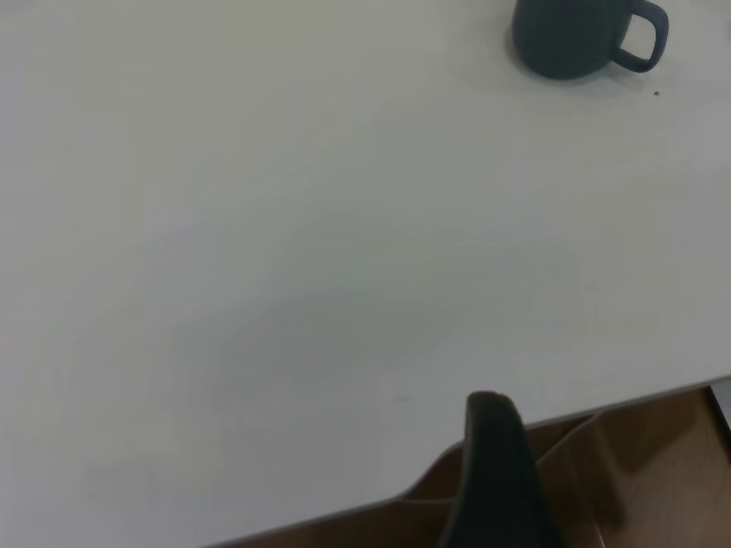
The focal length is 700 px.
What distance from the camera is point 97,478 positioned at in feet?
1.473

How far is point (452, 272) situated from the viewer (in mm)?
514

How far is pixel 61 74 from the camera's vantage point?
0.596 m

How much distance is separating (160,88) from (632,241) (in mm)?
399

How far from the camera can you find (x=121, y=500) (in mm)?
443

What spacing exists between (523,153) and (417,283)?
0.478ft

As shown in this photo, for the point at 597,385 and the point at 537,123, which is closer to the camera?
the point at 597,385

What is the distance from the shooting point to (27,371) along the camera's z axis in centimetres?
48.0

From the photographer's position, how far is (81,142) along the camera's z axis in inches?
22.24

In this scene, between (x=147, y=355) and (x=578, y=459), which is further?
(x=578, y=459)

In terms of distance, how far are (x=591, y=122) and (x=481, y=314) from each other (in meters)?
0.198

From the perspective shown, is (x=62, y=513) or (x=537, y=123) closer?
(x=62, y=513)

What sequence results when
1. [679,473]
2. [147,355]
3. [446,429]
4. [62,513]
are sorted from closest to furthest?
[446,429] < [62,513] < [147,355] < [679,473]

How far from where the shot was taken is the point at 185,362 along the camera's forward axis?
483mm

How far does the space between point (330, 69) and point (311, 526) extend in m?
0.371

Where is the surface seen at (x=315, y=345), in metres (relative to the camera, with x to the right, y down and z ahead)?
(-0.040, 0.044, 0.489)

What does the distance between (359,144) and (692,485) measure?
3.433 feet

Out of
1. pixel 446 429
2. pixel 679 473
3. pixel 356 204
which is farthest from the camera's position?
pixel 679 473

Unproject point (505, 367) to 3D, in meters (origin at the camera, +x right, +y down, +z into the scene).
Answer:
(0.091, 0.058, 0.482)

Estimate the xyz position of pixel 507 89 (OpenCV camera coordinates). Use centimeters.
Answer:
(11.3, -16.2, 59.0)

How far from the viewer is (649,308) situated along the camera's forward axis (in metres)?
0.501

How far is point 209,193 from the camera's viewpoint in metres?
0.544

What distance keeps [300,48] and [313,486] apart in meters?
0.373
